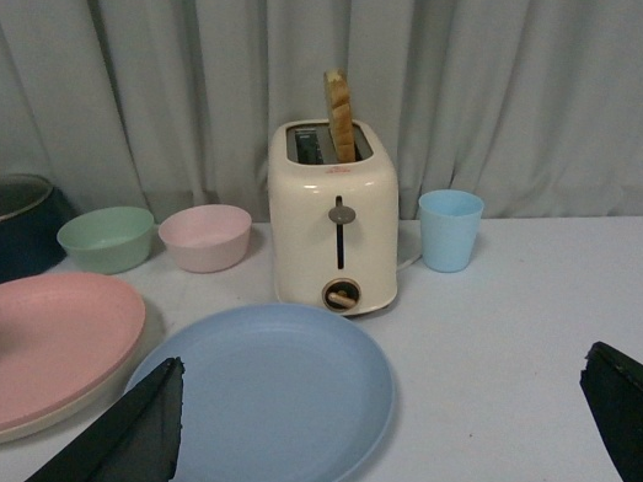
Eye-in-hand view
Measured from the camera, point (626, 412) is 8.6cm away.
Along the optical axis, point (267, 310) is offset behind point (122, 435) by 42.9cm.
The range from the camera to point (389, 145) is 63.1cm.
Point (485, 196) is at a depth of 69.6cm.
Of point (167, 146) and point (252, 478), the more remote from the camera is point (167, 146).
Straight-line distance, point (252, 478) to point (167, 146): 45.9cm.
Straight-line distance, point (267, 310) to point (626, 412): 43.4cm.
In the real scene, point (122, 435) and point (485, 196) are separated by 68.1cm, point to point.
